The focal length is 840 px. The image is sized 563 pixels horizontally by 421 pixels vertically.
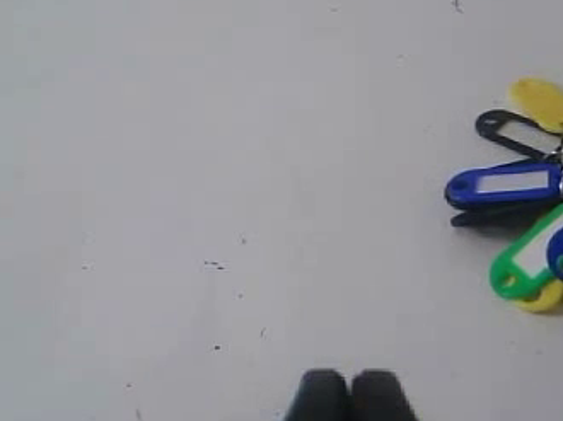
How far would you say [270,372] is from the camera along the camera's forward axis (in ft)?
0.915

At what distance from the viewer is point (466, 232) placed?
32.1 centimetres

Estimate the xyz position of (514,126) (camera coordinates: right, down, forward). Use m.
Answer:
(0.103, -0.037, 0.364)

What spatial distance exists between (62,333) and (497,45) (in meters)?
0.251

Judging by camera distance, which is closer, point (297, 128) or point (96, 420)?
point (96, 420)

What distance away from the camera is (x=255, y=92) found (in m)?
0.404

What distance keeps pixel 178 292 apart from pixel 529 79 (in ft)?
0.640

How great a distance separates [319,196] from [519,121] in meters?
0.099

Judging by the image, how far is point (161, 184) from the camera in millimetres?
358

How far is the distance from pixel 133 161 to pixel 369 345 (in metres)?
0.146

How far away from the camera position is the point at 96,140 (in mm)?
386

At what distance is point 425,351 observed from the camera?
0.918 ft

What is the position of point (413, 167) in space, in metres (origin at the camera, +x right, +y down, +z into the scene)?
(0.056, -0.018, 0.352)

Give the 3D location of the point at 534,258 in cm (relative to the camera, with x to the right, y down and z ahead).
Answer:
(8.9, 1.7, 28.9)

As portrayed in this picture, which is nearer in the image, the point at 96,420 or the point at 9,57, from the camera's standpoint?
the point at 96,420

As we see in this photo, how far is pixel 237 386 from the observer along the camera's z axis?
0.905 ft

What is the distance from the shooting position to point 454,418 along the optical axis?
0.260 meters

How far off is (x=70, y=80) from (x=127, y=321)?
0.169 meters

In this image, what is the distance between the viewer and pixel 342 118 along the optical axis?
38.3cm

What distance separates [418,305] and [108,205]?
0.137 metres

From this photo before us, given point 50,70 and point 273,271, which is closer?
point 273,271
